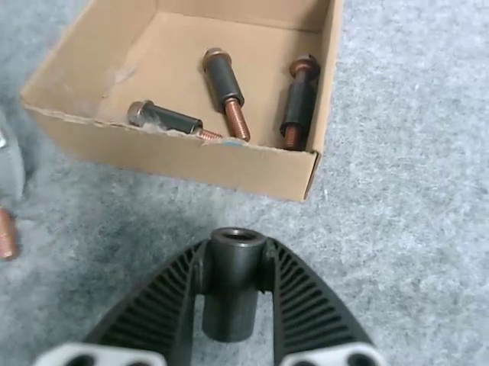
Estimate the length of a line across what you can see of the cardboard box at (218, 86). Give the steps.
Actual size ~ 14.8 cm
Opposite edges: (43, 63), (328, 101)
Size in the image = sqrt((328 - 43)**2 + (101 - 63)**2) = 288 px
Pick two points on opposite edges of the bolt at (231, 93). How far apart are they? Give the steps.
Actual size ~ 1.8 cm
Opposite edges: (215, 99), (241, 90)
Size in the image = sqrt((241 - 215)**2 + (99 - 90)**2) = 28 px
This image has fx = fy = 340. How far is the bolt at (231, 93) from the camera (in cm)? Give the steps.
Distance from the camera = focal length * actual size / size in the image = 340 * 1.8 / 28 = 21.9 cm
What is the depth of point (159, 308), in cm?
9.0
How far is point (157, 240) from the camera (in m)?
0.189
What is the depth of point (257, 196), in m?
0.203
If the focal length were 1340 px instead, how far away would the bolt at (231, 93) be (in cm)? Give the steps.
Distance from the camera = focal length * actual size / size in the image = 1340 * 1.8 / 28 = 86.1 cm
